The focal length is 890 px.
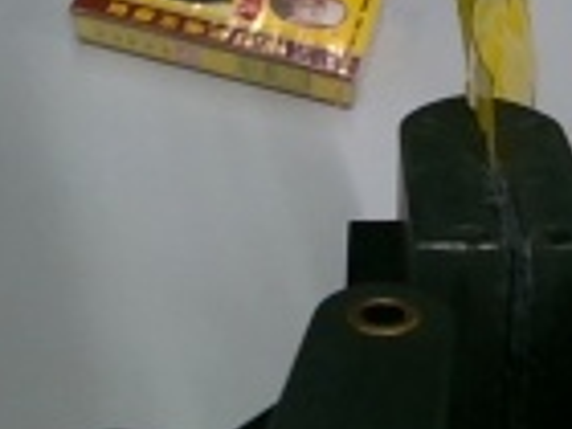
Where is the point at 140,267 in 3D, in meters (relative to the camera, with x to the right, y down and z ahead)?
(-0.052, 0.018, 0.340)

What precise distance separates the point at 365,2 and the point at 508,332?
0.30 m

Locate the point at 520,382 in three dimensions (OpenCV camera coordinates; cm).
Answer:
(2.2, 1.5, 8.1)

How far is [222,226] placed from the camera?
1.133ft

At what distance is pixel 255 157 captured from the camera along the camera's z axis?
1.174 ft

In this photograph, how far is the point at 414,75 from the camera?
1.225 ft

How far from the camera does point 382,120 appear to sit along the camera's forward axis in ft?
1.19

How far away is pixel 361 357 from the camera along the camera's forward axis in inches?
2.66

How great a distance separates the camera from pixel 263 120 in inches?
14.39

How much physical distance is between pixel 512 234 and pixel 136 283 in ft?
0.87

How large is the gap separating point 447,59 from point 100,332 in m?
0.18

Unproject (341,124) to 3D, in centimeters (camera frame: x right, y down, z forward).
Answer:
(2.4, -3.7, 36.4)

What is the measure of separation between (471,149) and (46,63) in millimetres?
311

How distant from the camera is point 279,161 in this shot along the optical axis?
0.36 meters

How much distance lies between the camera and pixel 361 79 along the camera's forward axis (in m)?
0.36

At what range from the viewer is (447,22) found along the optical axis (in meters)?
0.39
